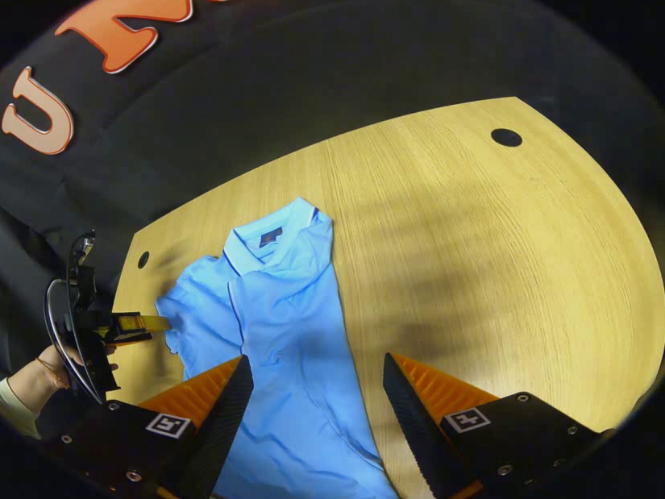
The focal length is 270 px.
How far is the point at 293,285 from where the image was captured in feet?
1.038

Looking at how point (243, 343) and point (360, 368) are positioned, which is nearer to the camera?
point (360, 368)

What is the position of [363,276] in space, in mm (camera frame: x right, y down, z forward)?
(37, 36, 307)

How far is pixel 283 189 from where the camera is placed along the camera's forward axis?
462 mm

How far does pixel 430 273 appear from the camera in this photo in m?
0.275

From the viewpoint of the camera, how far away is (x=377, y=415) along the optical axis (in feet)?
0.690

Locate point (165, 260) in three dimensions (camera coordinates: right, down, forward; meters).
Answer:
(-0.383, 0.030, 0.507)

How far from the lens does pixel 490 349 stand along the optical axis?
204mm

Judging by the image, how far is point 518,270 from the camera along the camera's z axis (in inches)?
9.14

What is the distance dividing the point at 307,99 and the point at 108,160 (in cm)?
46.1

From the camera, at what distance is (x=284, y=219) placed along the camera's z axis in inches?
15.78

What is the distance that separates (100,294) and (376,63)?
1027mm

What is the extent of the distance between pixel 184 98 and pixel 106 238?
57.9 cm

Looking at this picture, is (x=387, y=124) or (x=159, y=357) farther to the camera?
(x=387, y=124)

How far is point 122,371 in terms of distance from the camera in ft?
1.233

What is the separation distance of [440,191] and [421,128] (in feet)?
0.604

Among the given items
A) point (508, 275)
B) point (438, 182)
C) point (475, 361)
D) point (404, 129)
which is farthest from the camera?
point (404, 129)

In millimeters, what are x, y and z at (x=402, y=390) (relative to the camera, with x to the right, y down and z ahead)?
(36, 77, 105)

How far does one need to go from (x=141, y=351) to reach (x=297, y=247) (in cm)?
42.4

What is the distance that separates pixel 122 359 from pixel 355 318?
21.98 inches

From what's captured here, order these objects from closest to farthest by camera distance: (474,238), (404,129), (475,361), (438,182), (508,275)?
(475,361), (508,275), (474,238), (438,182), (404,129)

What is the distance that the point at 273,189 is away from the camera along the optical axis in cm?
47.3

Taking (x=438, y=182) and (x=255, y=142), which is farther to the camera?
(x=255, y=142)
